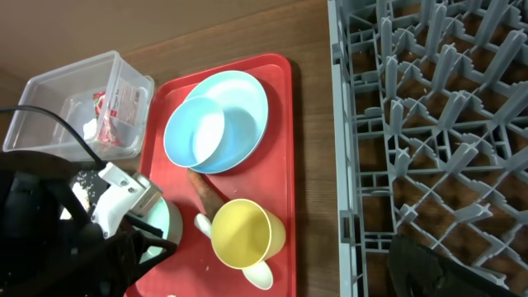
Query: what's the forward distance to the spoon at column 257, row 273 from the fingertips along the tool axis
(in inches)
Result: 7.1 in
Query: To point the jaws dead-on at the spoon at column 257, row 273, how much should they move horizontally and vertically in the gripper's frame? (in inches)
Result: left 0.2 in, down 8.9 in
